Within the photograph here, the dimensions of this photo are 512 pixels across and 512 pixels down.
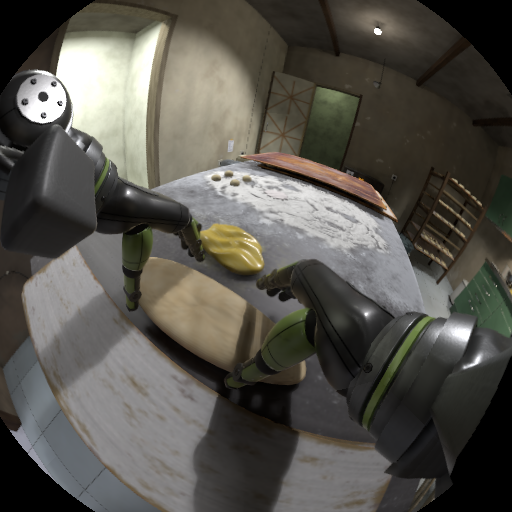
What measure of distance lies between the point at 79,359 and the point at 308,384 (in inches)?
10.30

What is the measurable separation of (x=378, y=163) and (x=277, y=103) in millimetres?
1761

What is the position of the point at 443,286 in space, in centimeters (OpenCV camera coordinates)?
(291.4, 47.4, 172.1)

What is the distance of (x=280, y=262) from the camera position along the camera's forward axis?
31.7 centimetres

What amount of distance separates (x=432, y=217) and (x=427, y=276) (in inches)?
41.64

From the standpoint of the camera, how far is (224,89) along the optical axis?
1304 mm

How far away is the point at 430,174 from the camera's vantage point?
4.885 feet

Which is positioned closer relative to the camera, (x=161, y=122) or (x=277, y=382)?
(x=277, y=382)

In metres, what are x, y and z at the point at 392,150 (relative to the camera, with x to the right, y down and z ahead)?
(2.056, -1.589, 1.869)

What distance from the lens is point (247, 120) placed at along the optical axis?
1938 millimetres

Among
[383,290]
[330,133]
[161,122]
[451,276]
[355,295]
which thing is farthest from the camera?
[330,133]

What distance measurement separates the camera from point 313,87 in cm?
180.4

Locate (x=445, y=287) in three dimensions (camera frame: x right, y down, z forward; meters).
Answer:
(2.978, 0.495, 1.713)

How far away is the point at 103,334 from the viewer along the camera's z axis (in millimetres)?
142

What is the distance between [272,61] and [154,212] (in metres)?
3.11

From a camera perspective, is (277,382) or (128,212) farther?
(277,382)

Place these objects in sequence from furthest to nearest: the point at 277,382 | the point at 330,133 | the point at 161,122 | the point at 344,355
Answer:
1. the point at 330,133
2. the point at 161,122
3. the point at 277,382
4. the point at 344,355

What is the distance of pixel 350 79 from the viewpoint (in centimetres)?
152.2

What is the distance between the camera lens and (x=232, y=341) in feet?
0.56

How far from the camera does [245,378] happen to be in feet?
0.39

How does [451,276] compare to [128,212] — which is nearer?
[128,212]

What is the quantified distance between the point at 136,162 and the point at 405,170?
4079 mm

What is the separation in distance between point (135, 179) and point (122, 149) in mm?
589
